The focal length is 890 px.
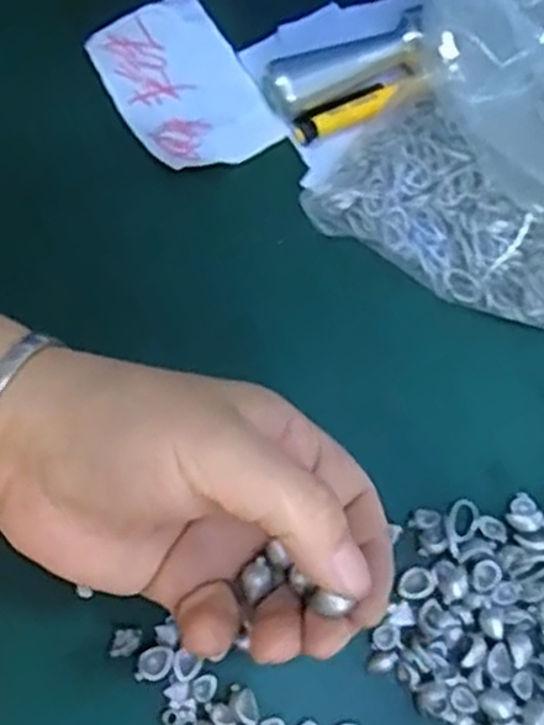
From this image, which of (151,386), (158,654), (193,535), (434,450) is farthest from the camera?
(434,450)

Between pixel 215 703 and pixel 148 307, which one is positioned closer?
pixel 215 703

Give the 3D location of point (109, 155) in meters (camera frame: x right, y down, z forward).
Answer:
(-0.064, -0.081, 0.352)

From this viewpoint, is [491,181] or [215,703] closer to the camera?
[215,703]

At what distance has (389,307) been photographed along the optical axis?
0.343m

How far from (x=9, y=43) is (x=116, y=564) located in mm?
224

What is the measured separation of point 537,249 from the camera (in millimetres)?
334

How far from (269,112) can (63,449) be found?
18.3 centimetres

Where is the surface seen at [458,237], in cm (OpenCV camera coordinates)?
(6.9, -4.6, 33.8)

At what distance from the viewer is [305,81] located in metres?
0.348

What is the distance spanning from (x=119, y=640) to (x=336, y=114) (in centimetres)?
21.4

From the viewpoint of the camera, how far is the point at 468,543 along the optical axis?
312 mm

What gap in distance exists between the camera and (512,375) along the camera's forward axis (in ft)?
1.102

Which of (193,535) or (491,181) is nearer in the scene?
(193,535)

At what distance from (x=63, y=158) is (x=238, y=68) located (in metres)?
0.079

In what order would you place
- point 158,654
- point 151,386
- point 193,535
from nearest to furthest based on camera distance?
1. point 151,386
2. point 193,535
3. point 158,654

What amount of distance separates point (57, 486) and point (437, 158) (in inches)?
7.61

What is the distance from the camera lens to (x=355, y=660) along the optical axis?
0.302 m

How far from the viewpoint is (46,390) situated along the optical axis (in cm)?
23.5

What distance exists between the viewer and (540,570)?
0.312 meters

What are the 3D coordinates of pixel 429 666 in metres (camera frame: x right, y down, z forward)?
(0.053, 0.103, 0.299)

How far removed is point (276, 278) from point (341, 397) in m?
0.053

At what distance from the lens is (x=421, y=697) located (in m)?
0.295
